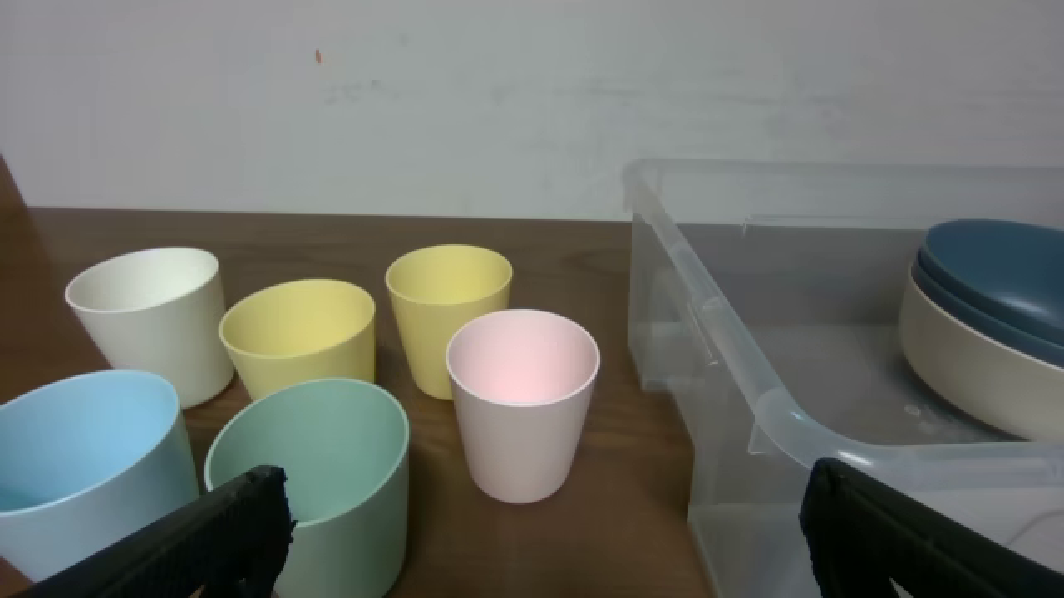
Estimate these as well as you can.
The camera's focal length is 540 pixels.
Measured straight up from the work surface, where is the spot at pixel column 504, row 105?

around 12.3 cm

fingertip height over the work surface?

around 16.7 cm

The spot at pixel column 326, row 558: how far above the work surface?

around 6.0 cm

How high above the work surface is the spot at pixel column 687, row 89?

around 14.5 cm

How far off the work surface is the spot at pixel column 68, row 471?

around 4.2 cm

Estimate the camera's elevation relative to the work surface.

around 24.6 cm

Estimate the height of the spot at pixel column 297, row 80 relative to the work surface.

around 14.0 cm

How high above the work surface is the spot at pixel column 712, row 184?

around 12.1 cm

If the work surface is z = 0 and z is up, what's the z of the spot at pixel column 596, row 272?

around 0.0 cm

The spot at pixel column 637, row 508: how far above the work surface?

around 0.0 cm

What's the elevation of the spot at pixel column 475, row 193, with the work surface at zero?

around 3.0 cm

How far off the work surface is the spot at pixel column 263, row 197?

around 1.8 cm

